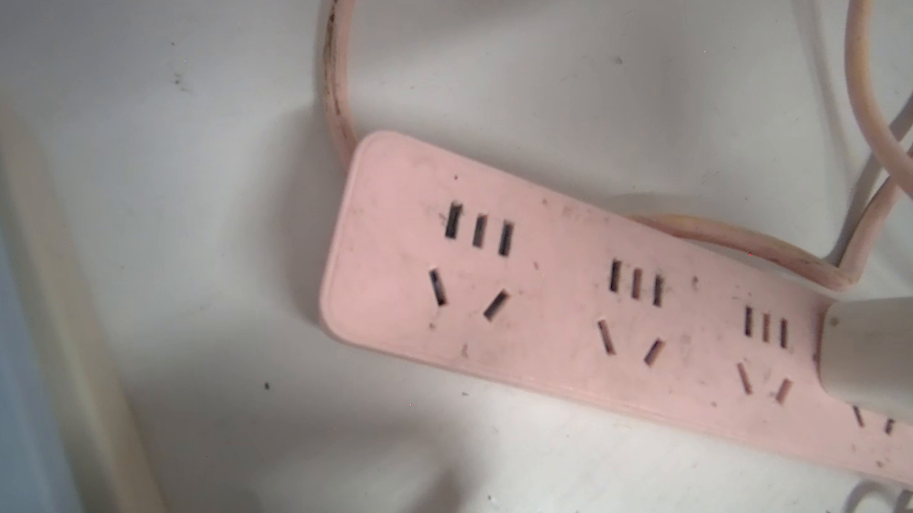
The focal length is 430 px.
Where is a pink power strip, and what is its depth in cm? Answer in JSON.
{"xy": [487, 278], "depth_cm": 9.5}
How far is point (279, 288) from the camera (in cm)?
11.2
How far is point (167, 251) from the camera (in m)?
0.106
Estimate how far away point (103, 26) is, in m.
0.112
